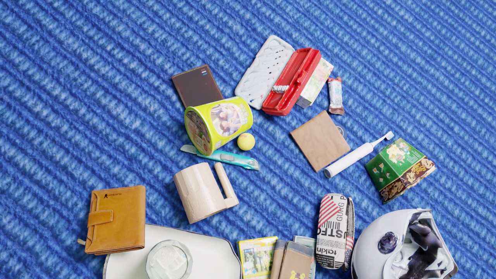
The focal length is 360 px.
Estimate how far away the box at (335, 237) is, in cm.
79.4
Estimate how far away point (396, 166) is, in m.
0.795
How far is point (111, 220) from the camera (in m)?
0.672
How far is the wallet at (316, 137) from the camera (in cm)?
84.8
